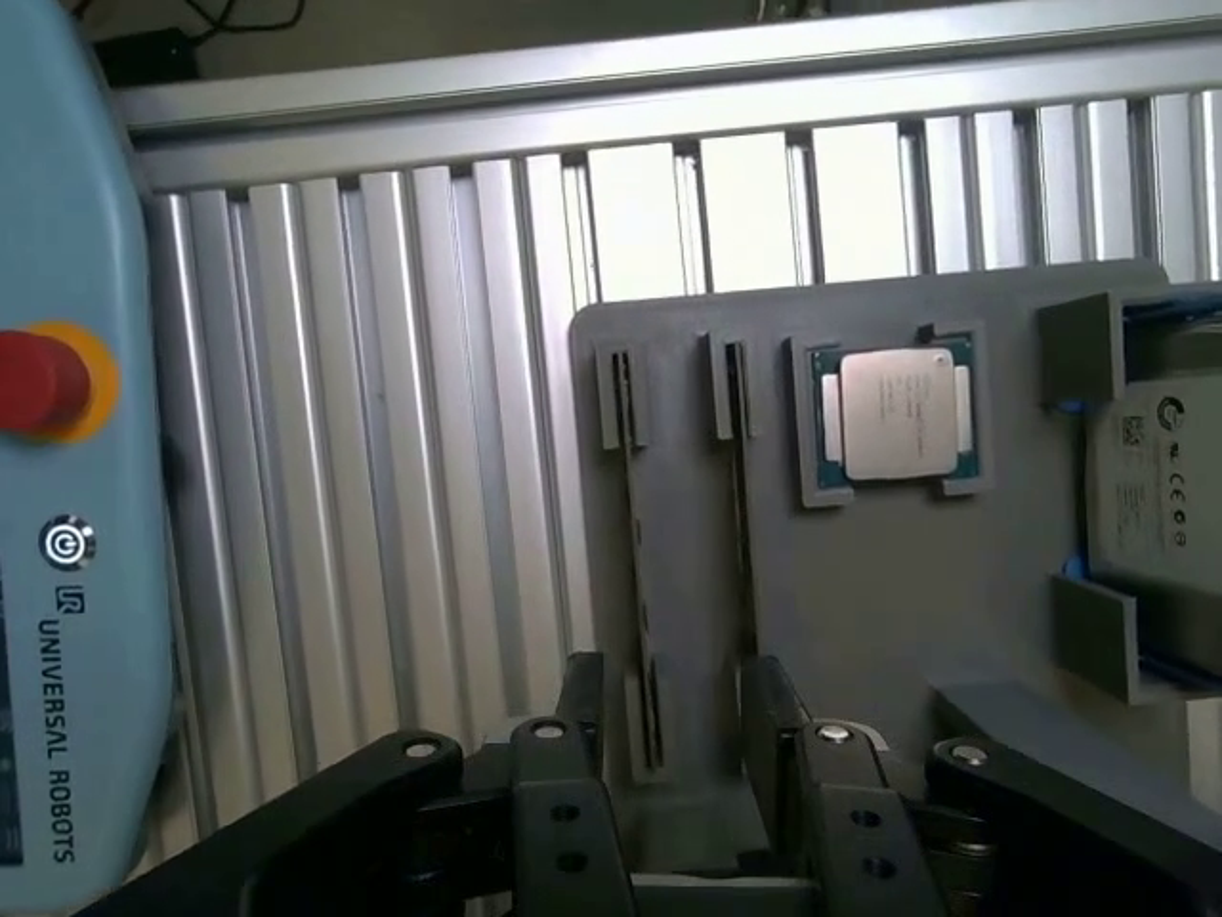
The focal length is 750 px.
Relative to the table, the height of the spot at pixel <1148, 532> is four centimetres.
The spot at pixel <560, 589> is zero centimetres above the table.
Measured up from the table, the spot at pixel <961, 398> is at two centimetres.
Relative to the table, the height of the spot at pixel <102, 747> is four centimetres.
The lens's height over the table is twenty-seven centimetres.
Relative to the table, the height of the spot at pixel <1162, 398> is five centimetres.
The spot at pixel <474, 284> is zero centimetres above the table.
